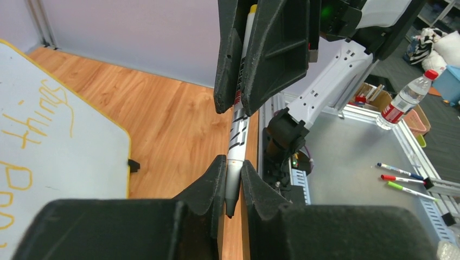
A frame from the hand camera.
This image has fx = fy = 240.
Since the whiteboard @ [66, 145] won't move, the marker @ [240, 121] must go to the left in the image to meet it.
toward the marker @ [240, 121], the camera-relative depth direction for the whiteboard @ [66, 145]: closer
